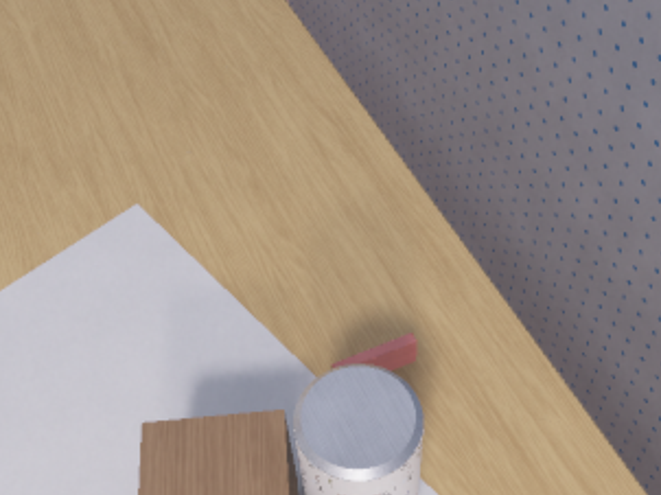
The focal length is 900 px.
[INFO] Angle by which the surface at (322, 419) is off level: 0 deg
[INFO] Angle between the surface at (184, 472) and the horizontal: 0 deg
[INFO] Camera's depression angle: 51 deg
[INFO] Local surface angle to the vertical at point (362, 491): 0 deg
